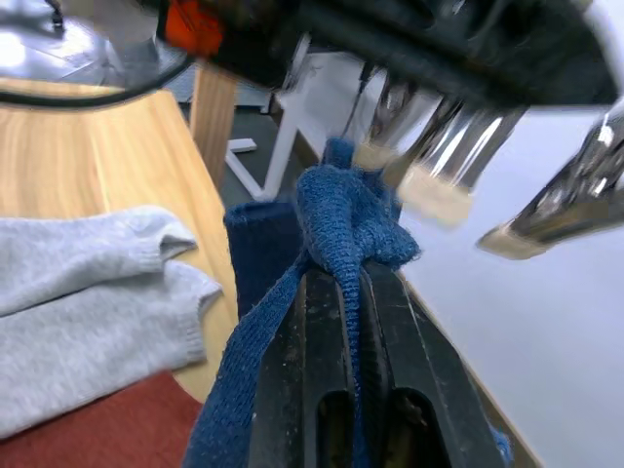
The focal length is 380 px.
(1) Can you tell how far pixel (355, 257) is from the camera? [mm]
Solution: 90mm.
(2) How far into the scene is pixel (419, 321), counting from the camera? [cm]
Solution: 7.1cm.
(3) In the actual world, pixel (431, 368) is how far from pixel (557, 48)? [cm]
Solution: 6.7cm.
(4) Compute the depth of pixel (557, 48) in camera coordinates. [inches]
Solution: 3.0in.
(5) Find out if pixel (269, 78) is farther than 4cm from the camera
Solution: Yes.
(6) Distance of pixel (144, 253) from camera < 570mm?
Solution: Yes.
